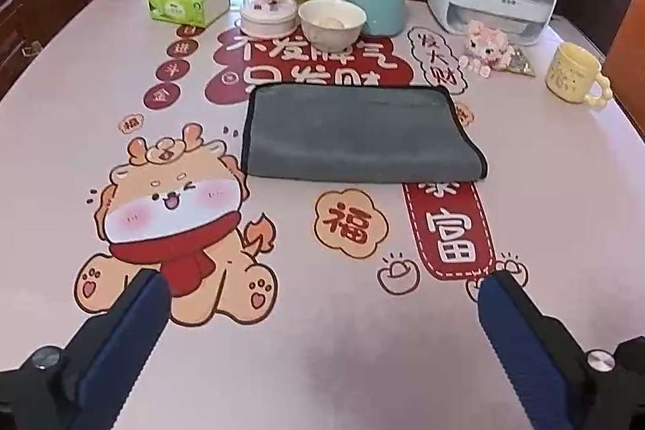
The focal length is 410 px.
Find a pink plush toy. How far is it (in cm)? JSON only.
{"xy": [487, 47], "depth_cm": 63.9}
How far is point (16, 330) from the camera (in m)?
0.300
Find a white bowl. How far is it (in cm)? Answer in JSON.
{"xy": [332, 22], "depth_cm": 66.5}
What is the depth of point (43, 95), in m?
0.547
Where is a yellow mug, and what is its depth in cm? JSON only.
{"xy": [576, 76], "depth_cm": 60.3}
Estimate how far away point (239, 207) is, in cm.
43.7
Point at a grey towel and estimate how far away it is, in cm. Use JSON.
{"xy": [362, 132], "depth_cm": 51.4}
